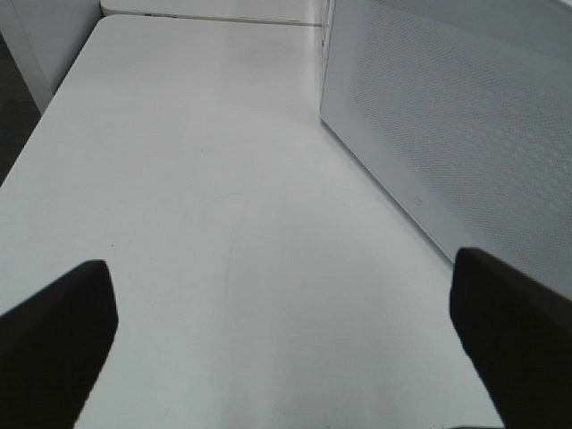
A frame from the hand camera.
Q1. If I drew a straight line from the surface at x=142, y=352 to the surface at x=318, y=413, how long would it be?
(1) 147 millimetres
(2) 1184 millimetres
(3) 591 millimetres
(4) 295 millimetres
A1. 1

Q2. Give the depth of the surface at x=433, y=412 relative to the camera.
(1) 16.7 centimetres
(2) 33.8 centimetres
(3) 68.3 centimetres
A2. 2

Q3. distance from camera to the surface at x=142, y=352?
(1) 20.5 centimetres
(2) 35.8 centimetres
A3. 2

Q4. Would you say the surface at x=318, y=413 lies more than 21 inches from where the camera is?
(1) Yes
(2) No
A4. 2

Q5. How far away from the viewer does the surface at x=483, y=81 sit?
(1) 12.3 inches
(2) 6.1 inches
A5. 1

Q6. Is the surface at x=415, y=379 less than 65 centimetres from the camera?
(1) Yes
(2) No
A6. 1

